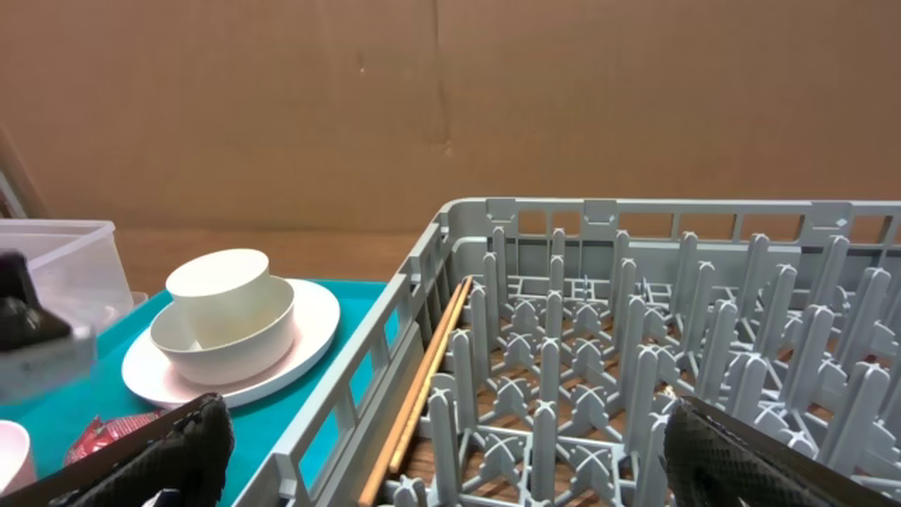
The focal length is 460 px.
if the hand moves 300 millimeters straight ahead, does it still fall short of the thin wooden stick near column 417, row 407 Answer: No
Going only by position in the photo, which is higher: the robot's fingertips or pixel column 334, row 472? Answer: The robot's fingertips
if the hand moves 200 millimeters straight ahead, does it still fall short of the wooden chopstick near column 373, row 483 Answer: No
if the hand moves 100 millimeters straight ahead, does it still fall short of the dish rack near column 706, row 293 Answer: Yes
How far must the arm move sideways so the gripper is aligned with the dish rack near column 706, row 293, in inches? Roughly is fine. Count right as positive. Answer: 7
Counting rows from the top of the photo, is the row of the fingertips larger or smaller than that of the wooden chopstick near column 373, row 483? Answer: Smaller
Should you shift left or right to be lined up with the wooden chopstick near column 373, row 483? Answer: left
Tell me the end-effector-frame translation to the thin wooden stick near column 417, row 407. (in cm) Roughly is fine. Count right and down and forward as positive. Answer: (-2, 16, 17)
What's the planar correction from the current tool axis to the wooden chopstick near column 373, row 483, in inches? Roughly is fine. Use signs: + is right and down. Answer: (-2, 6)
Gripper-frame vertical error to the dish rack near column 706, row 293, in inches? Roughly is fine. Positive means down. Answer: 4
